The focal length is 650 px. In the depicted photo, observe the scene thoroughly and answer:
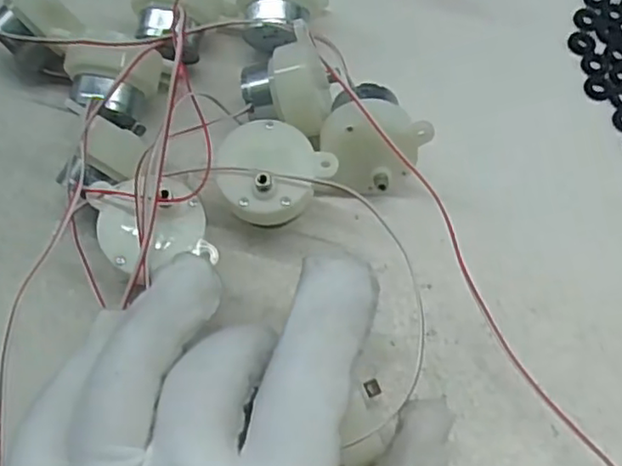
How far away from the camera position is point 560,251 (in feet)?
0.724

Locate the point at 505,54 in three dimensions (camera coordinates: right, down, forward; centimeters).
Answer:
(7.6, -7.0, 25.3)

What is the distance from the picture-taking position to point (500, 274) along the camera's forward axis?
21.8 cm

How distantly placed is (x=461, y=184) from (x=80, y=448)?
0.149 metres

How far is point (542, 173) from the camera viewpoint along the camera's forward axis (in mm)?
231

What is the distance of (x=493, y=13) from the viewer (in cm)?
26.2

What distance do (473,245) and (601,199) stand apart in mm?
50

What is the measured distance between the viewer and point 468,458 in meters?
0.193

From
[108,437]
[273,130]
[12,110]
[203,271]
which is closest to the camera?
[108,437]

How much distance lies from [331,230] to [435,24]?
10.2 centimetres

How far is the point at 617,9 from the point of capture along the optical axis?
264 millimetres

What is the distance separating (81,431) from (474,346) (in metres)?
0.120

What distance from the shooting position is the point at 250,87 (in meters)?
0.218

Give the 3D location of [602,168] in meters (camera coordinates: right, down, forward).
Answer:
(0.106, -0.023, 0.234)

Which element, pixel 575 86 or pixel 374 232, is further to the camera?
pixel 575 86

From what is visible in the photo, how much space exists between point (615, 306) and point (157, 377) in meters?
0.149

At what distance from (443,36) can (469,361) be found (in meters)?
0.131

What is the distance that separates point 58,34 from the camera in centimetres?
22.0

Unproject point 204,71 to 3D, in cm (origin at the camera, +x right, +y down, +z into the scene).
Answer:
(-4.1, -6.2, 25.0)

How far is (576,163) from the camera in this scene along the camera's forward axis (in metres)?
0.234

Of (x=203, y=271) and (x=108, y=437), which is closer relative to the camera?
(x=108, y=437)

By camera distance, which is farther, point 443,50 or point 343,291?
point 443,50

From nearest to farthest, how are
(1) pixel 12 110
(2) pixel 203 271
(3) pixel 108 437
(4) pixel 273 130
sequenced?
(3) pixel 108 437
(2) pixel 203 271
(4) pixel 273 130
(1) pixel 12 110
